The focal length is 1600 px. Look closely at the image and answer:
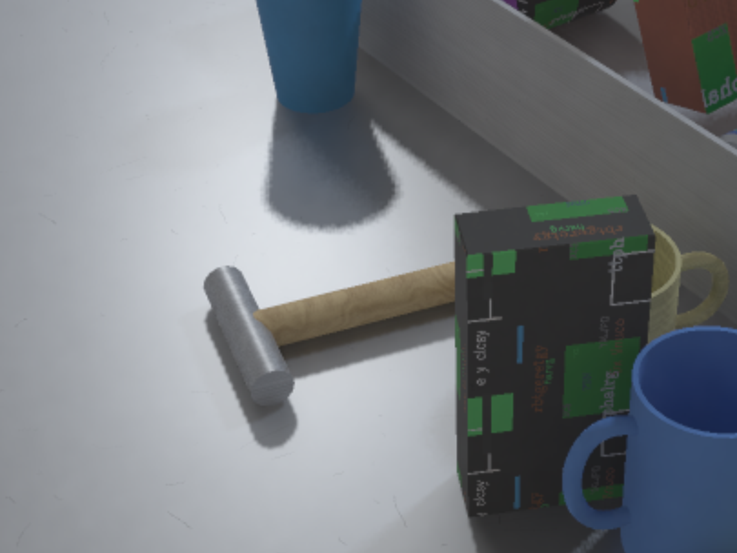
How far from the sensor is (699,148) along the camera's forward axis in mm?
969

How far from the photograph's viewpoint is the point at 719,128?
3.875ft

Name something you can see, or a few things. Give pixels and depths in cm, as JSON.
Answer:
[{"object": "box", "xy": [546, 344], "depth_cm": 81.3}, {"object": "cup", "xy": [310, 17], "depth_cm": 116.3}]

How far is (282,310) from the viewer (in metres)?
0.994

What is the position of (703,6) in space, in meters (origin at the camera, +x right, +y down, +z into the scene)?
(0.226, -0.182, 1.062)

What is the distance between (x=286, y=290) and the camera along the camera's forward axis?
1051mm

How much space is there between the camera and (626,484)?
83.4cm

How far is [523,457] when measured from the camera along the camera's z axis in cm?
86.0

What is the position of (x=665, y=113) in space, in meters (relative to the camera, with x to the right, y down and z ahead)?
(0.185, -0.102, 0.986)

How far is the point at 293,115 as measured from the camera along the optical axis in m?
1.223

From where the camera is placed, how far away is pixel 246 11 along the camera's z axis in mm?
1358
